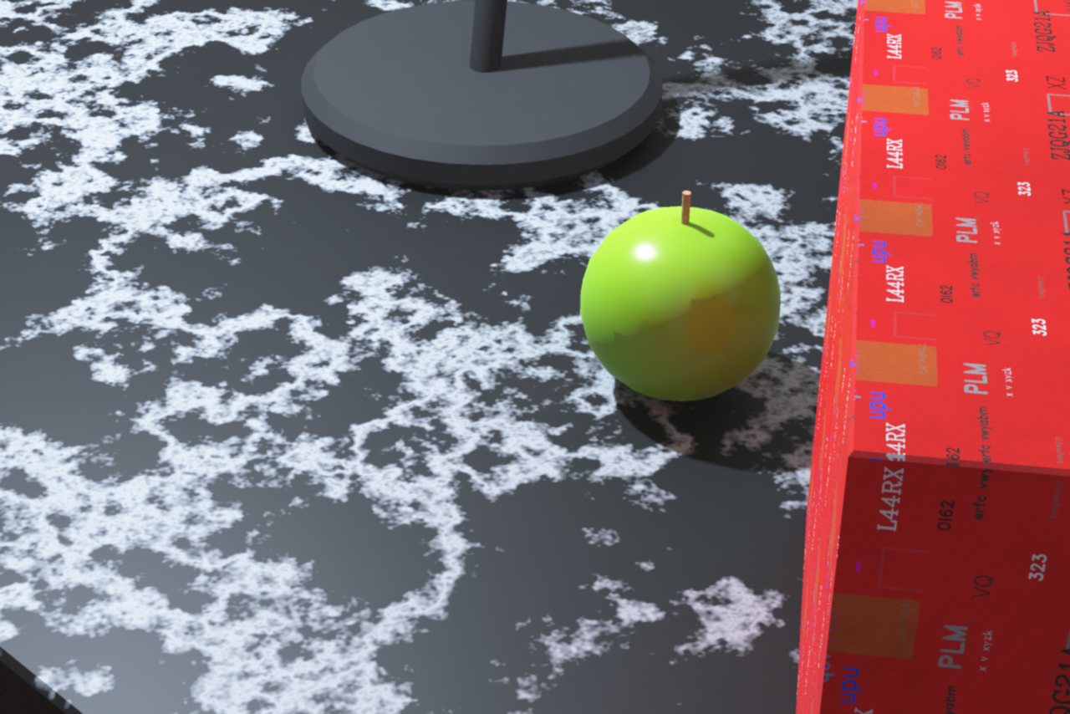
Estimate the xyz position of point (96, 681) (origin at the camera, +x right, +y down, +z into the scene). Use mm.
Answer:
(-112, 83, 561)

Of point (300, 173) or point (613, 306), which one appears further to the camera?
point (300, 173)

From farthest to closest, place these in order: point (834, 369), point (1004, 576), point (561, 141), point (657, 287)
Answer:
point (561, 141) → point (657, 287) → point (834, 369) → point (1004, 576)

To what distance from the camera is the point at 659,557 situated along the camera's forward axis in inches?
23.92

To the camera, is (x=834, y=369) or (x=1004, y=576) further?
(x=834, y=369)

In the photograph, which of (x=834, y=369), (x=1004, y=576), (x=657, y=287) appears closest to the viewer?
(x=1004, y=576)

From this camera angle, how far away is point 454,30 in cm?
85.6

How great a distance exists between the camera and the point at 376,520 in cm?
62.0

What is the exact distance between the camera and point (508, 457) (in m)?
0.646

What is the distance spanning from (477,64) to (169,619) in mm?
311

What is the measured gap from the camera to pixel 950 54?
1.603 feet

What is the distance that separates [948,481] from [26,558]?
1.057ft

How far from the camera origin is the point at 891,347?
386mm

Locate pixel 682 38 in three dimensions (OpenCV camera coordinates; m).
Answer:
(0.060, -0.130, 0.896)

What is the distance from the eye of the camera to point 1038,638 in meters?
0.374

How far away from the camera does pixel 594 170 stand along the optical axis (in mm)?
795

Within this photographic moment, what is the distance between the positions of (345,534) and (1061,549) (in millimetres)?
288

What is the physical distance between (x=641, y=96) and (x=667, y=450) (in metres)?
0.201

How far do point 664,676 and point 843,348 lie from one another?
0.541 feet

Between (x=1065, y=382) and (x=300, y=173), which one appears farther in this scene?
(x=300, y=173)

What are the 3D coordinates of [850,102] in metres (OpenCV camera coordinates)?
(0.076, -0.062, 0.530)

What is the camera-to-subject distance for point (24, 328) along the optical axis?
70.2 cm

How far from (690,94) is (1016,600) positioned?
50.2 centimetres
